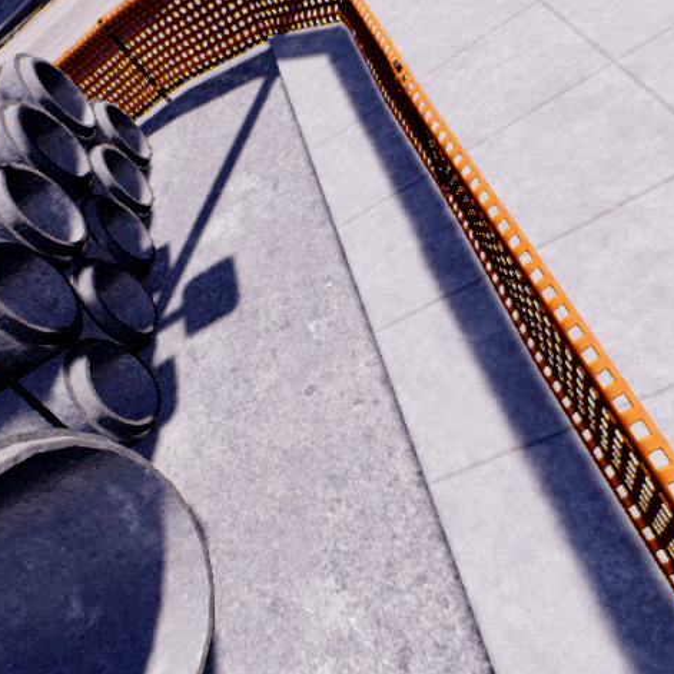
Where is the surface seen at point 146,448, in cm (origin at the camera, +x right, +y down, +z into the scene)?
(-183, 109, 437)

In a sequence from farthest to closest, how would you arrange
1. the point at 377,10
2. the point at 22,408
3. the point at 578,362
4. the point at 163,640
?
the point at 377,10
the point at 22,408
the point at 163,640
the point at 578,362

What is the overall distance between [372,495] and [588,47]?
3.96m

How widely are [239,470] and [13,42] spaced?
19.6m

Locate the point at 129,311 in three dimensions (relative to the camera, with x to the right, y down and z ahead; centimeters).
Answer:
(-238, -27, 537)

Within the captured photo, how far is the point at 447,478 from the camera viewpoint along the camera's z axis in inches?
109

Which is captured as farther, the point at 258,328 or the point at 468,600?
the point at 258,328

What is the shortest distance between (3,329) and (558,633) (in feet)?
13.8

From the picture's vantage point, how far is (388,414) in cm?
334

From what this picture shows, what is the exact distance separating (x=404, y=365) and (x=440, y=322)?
406 mm

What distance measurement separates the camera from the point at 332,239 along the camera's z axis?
450 centimetres

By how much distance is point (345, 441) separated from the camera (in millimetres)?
3398

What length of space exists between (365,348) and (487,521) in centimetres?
165

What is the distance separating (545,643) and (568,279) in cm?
215

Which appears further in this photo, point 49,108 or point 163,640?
point 49,108

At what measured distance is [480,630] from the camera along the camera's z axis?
2.31 metres

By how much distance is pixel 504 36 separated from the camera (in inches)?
175

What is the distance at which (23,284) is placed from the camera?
14.0 ft

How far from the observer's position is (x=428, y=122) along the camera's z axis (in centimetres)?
270

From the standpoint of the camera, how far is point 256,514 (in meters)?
3.46

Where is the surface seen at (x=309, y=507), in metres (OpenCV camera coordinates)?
(-0.20, 1.27, 3.28)

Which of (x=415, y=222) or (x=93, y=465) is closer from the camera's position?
(x=93, y=465)

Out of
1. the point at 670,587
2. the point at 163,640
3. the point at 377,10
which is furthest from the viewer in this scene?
the point at 377,10
